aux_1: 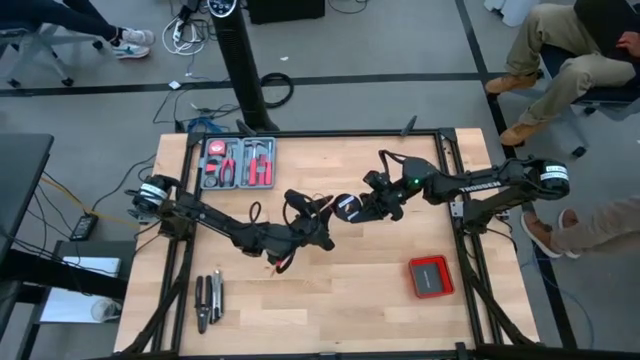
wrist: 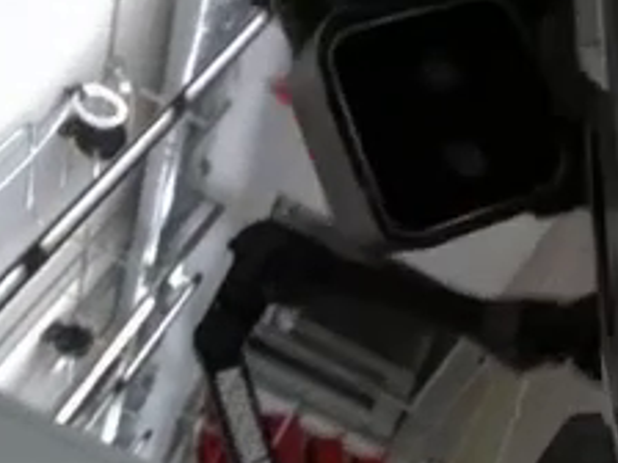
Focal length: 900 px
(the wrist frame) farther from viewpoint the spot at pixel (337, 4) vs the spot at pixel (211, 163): The spot at pixel (211, 163).
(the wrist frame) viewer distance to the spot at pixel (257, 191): 5.55 meters.
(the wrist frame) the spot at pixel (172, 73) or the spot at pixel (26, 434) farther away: The spot at pixel (172, 73).
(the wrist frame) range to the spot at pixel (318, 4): 0.19 meters.
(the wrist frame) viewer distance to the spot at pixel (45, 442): 2.81 meters.
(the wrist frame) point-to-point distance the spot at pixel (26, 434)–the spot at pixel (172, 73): 3.01 meters.
